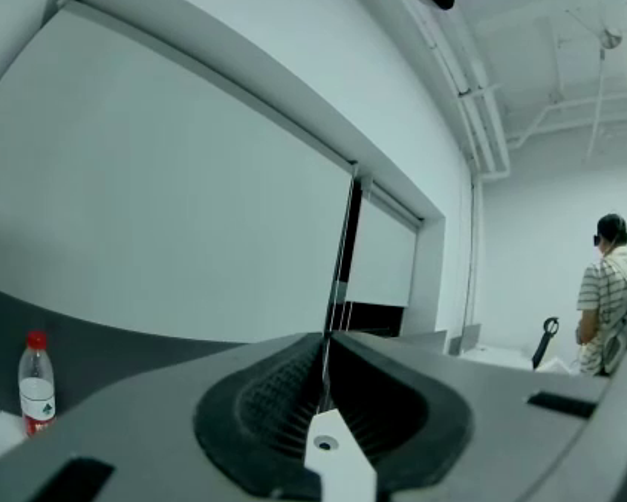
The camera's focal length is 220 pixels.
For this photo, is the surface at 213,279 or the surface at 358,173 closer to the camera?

the surface at 213,279

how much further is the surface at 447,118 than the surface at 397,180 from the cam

~52.4 centimetres

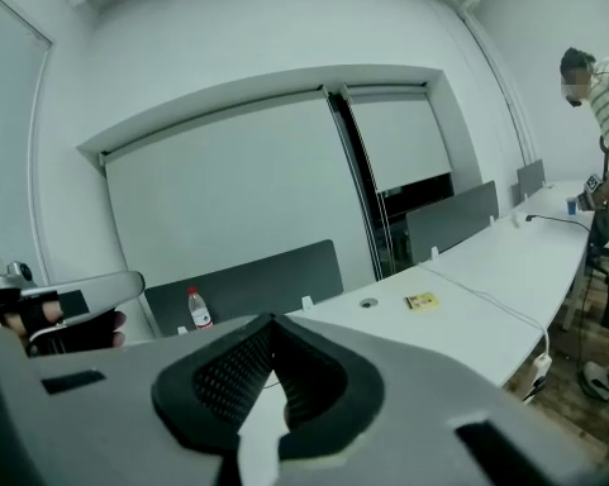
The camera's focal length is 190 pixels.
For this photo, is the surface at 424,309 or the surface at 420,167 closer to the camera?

the surface at 424,309

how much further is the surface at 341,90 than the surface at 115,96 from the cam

~40.2 centimetres

